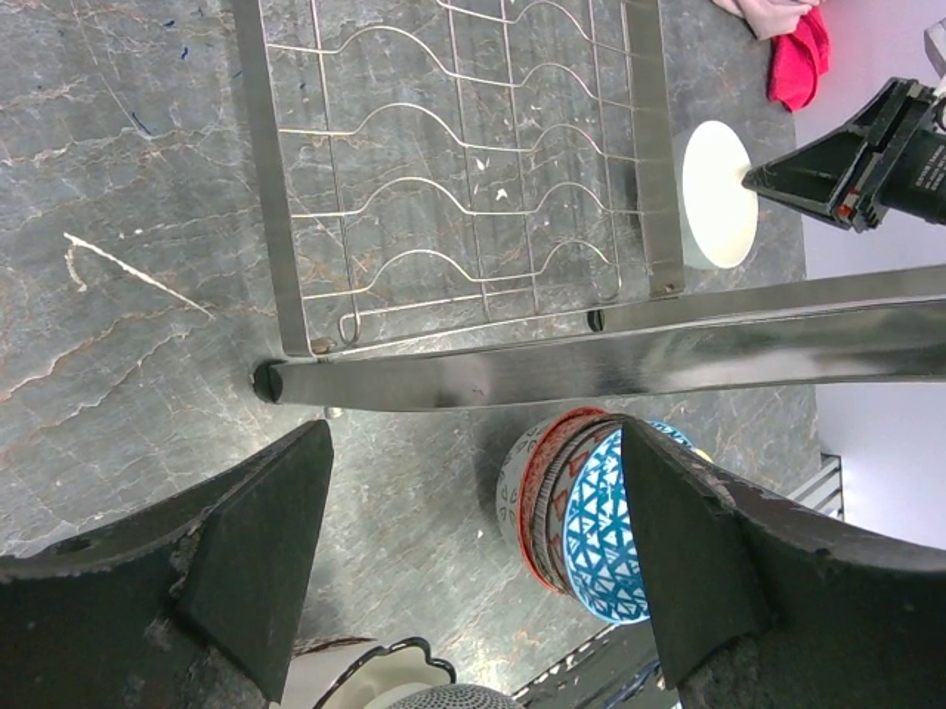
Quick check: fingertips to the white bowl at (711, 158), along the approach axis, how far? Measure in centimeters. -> 32.9 centimeters from the fingertips.
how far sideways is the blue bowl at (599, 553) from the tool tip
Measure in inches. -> 2.6 inches right, roughly.
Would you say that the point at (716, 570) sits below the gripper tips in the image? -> Yes.
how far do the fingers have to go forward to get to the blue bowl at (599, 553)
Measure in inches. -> About 1.3 inches along the axis.
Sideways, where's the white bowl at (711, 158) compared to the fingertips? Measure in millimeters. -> That's 188 millimeters right.
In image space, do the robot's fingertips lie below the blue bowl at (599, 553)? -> No.
